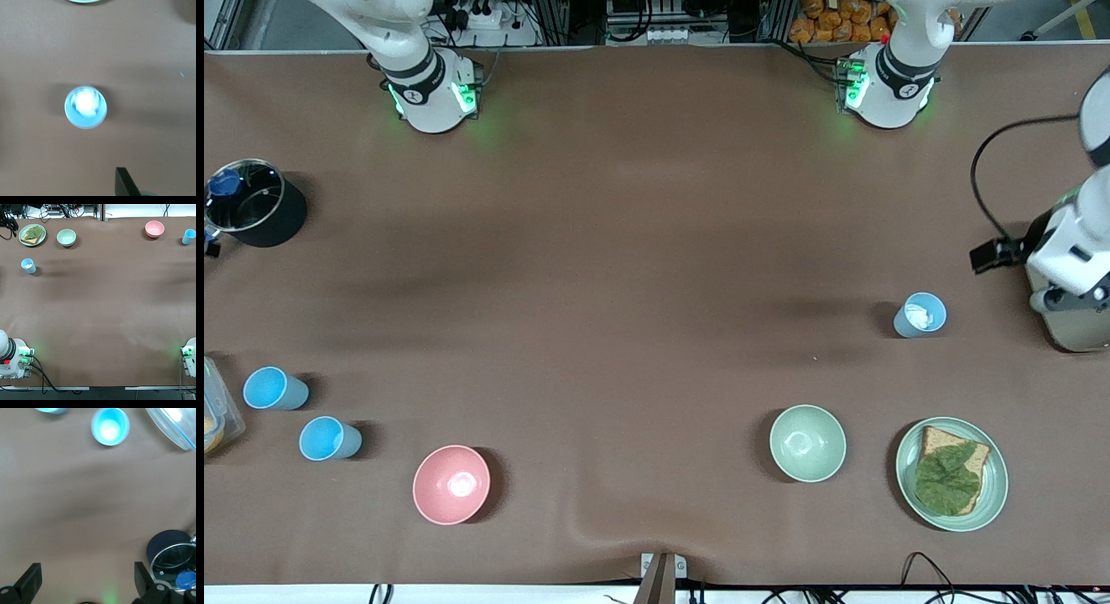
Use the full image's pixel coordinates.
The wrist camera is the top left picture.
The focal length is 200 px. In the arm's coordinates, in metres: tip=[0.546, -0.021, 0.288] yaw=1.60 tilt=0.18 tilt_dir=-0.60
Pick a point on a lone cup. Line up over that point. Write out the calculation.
Lone cup: pixel (85, 106)
Where the gripper would land: (77, 102)
Error right in the image ≈ 0.016 m
Error up in the image ≈ -0.007 m
Image right, in the arm's axes = (cos(yaw), sin(yaw)) = (cos(1.60), sin(1.60)) = (-0.029, 1.000)
Image up, in the arm's axes = (-sin(yaw), cos(yaw)) = (-1.000, -0.029)
Move = error right * image right + error up * image up = 0.016 * (-0.029, 1.000) + (-0.007) * (-1.000, -0.029) = (0.007, 0.016) m
Target = tip + move = (0.546, -0.021) + (0.007, 0.016) = (0.553, -0.005) m
Distance to move = sqrt(0.007^2 + 0.016^2) = 0.017 m
Lined up to begin with (within 0.02 m)? 0.017 < 0.02, so yes
